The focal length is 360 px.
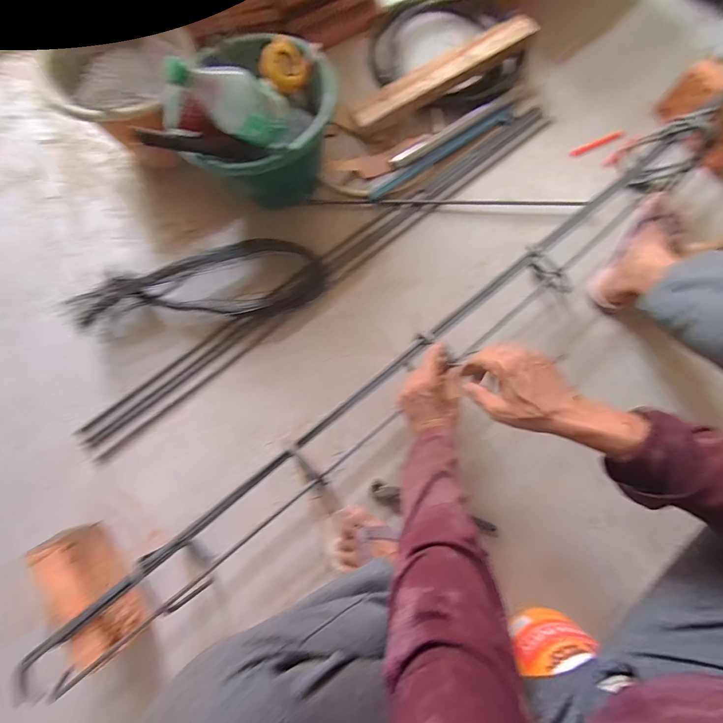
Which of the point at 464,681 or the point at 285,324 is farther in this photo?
the point at 285,324

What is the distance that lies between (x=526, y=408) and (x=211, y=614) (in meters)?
0.58

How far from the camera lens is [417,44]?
0.83 metres

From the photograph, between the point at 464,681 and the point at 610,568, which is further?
the point at 610,568

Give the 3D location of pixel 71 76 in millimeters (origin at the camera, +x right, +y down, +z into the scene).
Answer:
(-527, -518, 654)

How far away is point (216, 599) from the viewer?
0.59 meters

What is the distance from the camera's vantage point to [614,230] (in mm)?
699

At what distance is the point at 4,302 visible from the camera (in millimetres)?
686

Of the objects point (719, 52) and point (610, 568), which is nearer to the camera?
point (610, 568)

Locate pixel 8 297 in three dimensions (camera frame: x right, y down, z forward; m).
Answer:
(-0.675, -0.122, 0.687)

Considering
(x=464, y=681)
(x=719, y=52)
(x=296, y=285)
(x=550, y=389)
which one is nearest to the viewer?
(x=464, y=681)

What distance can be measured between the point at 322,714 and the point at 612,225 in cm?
85.3

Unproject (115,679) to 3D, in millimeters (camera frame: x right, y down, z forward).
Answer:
(-368, 477, 539)

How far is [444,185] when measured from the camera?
77.6cm

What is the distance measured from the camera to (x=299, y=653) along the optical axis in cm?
23.5

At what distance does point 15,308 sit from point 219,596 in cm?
64.7

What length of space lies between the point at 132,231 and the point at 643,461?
3.090 ft

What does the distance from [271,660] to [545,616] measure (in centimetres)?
51.8

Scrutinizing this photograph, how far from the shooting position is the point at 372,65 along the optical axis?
825 millimetres

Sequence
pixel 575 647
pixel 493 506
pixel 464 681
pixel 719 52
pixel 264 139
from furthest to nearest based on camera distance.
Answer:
pixel 719 52 > pixel 493 506 > pixel 264 139 > pixel 575 647 > pixel 464 681

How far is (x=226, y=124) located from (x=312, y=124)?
13.8 cm

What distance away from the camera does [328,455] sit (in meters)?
0.63

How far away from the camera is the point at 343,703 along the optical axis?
0.723 ft
